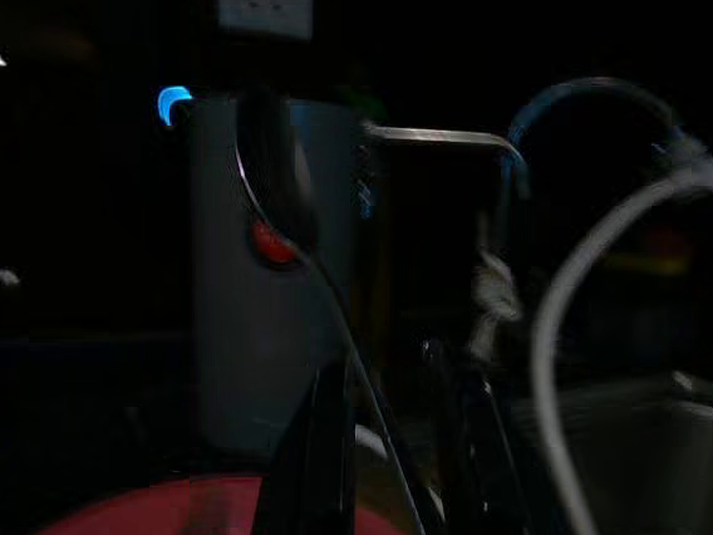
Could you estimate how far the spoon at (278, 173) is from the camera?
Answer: 15.9 cm or so.
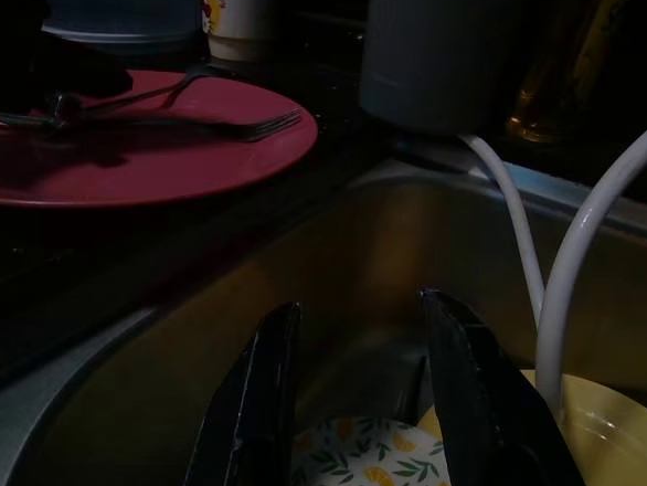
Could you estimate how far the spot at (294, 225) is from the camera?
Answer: 26.8 cm or so.
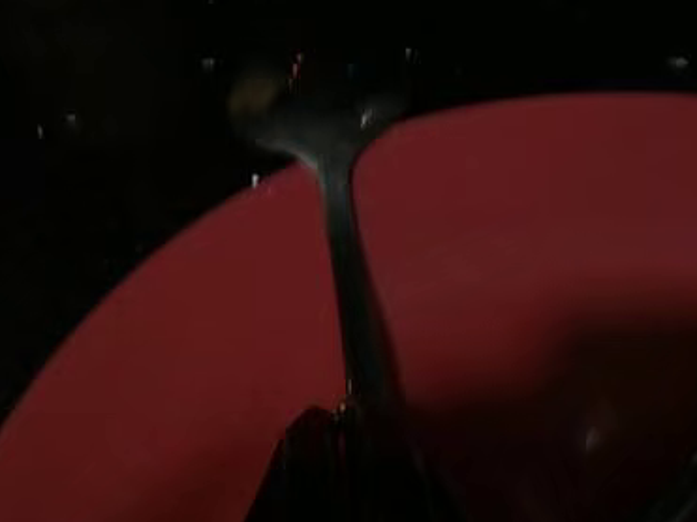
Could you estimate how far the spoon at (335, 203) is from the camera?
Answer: 14.3 cm or so.
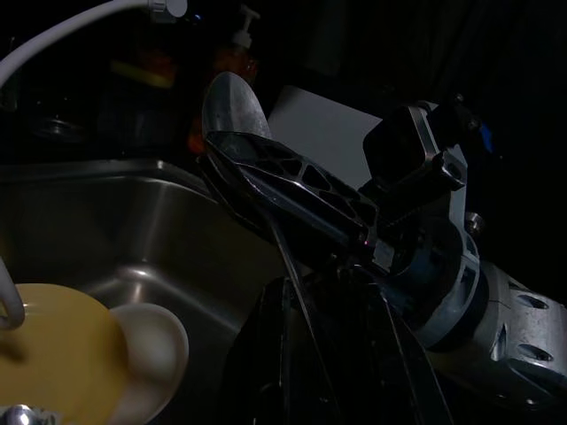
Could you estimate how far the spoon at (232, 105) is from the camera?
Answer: 16.1 cm or so.
